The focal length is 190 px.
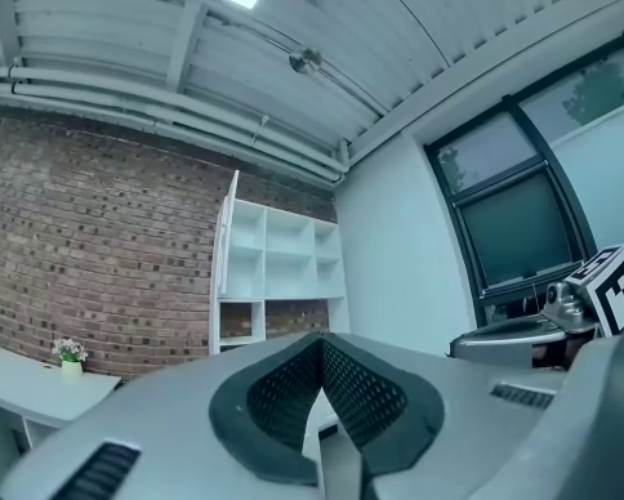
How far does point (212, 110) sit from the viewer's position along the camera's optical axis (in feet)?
3.814

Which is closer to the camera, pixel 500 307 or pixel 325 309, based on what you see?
pixel 500 307

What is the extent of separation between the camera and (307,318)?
1712mm

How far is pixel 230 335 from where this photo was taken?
130.0cm

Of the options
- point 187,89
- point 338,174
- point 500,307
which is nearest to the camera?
point 500,307

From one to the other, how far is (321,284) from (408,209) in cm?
100.2

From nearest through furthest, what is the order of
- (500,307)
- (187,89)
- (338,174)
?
1. (500,307)
2. (187,89)
3. (338,174)

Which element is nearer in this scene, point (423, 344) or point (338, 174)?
point (423, 344)

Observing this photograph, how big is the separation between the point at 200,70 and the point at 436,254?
243.2 centimetres

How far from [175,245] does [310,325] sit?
1.264 meters

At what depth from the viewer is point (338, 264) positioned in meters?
1.703

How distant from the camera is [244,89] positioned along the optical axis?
4.468ft

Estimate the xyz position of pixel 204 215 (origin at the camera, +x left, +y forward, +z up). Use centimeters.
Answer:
(85.0, 141.9, 25.7)

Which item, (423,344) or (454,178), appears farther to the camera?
(454,178)

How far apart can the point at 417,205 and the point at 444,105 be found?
100.4 cm

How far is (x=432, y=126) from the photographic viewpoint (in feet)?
4.775

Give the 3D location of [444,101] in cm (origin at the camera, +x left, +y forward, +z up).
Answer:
(-118.5, 123.5, 133.6)

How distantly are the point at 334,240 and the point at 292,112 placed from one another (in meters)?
1.340

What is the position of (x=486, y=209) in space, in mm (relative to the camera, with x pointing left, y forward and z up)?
(-1473, 1261, 319)

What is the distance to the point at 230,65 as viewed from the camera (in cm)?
112.5

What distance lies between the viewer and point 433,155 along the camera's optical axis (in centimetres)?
165.9

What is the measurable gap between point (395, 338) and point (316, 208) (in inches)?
61.25

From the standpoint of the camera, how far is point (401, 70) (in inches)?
46.91
